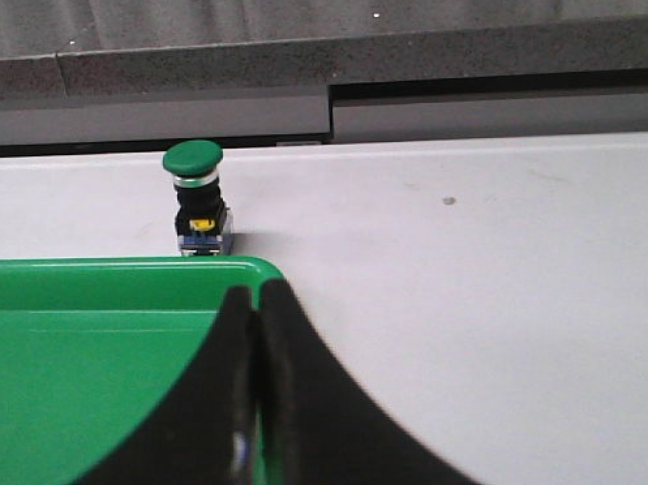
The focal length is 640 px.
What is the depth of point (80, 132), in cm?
58.8
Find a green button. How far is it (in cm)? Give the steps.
Location: (193, 158)
Opposite edges: (163, 158), (222, 158)
Size in the image = 222 − 163 = 59 px
Actual size ≈ 3.7 cm
Depth = focal length × actual size / size in the image = 640 × 3.7 / 59 = 40.1 cm
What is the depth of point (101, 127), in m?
0.582
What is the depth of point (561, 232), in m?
0.414
